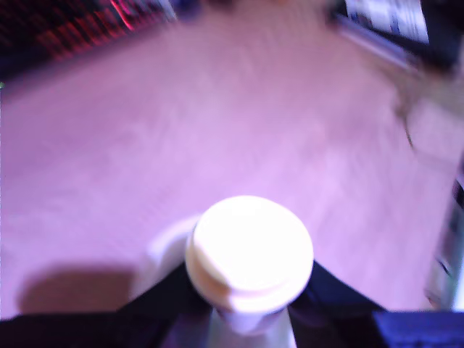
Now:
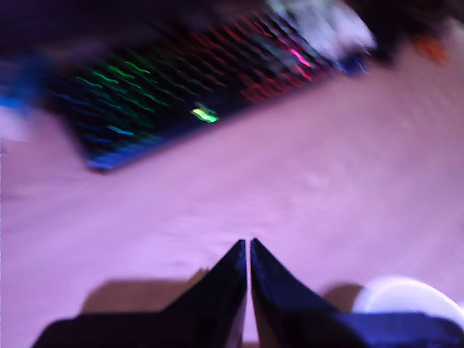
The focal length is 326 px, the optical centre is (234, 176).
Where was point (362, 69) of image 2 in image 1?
[198, 12]
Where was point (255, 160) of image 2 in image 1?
[65, 128]
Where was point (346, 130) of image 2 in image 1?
[181, 80]
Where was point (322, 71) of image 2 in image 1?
[145, 14]
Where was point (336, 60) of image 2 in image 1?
[163, 2]
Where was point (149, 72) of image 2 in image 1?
out of view
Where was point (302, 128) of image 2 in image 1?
[128, 83]
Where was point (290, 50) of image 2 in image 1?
out of view
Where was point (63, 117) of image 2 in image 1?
out of view
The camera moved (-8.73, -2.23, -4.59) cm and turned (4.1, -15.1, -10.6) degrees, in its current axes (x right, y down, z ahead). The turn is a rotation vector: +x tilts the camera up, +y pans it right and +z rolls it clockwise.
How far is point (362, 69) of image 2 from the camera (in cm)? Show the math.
In image 1: (198, 12)
Lens distortion: small
Corrected for the turn = (198, 12) rotated by (-4.1, 15.1, 10.6) degrees = (312, 42)
Shift in x = 312 - 362 = -50 px
Pixels from centre = 312 - 234 = 78 px
Depth = (focal length × move right - pixels from centre × move ahead) / shift = (326 × (-8.73) - 78 × (-4.59)) / (-50) = (-2845.98 - (-358.02)) / (-50) = -2487.96 / (-50) = 49.8 cm
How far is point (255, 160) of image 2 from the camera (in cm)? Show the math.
In image 1: (65, 128)
Lens distortion: small
Corrected for the turn = (65, 128) rotated by (-4.1, 15.1, 10.6) degrees = (172, 135)
Shift in x = 172 - 255 = -83 px
Pixels from centre = 172 - 234 = -62 px
Depth = (focal length × move right - pixels from centre × move ahead) / shift = (326 × (-8.73) - (-62) × (-4.59)) / (-83) = (-2845.98 - 284.58) / (-83) = -3130.56 / (-83) = 37.7 cm
